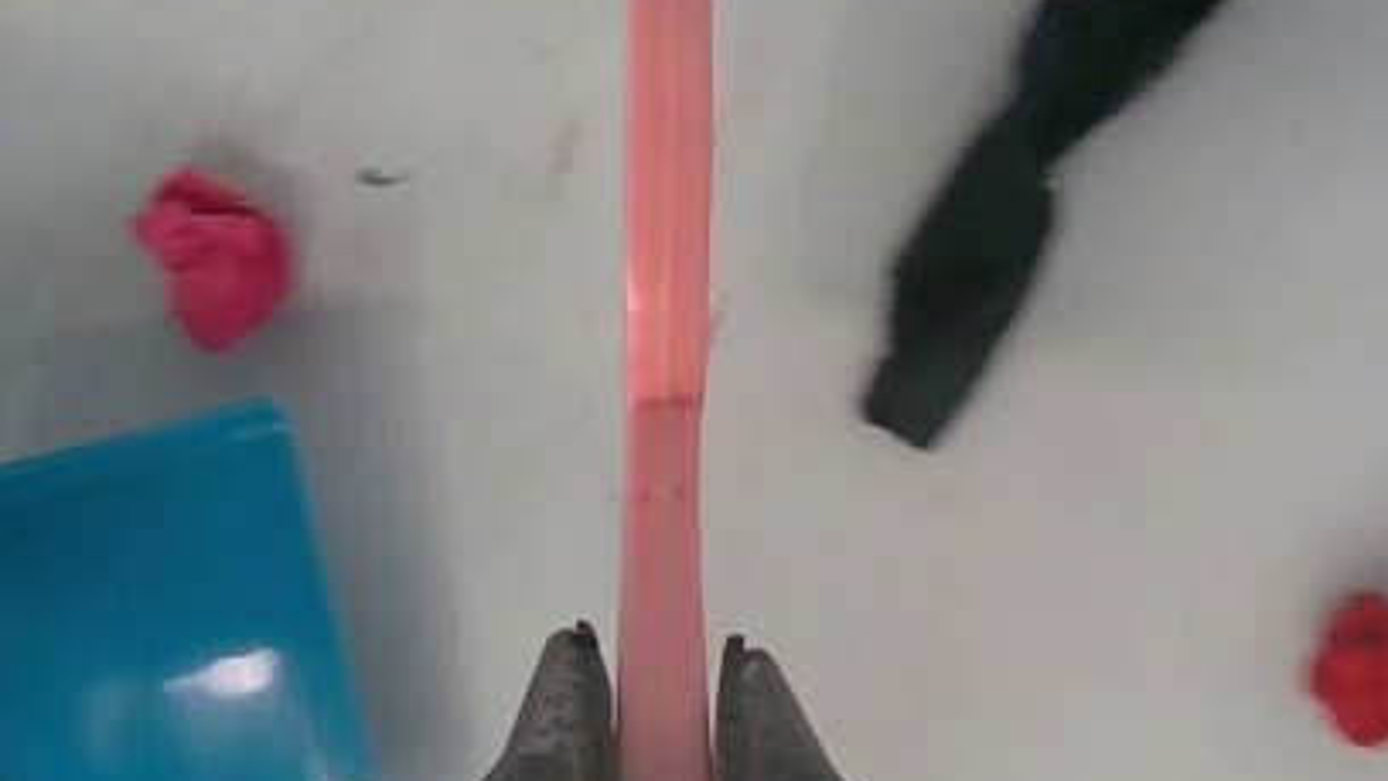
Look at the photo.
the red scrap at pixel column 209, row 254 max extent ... 1.7 inches
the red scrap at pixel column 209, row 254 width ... 1.2 inches
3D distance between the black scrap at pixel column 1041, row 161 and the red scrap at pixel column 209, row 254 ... 7.7 inches
